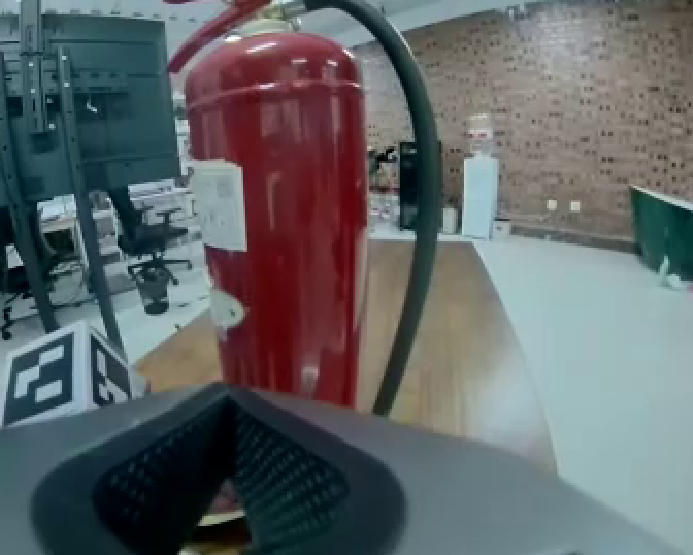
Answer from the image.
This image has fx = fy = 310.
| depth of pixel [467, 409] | 17 inches |
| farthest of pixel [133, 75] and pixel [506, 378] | Pixel [133, 75] |
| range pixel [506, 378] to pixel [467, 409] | 4 inches |
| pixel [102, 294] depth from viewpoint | 33 inches |
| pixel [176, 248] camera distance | 121 inches |
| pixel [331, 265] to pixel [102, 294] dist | 41 inches |
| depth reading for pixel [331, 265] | 8 inches |
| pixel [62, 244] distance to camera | 76 inches |
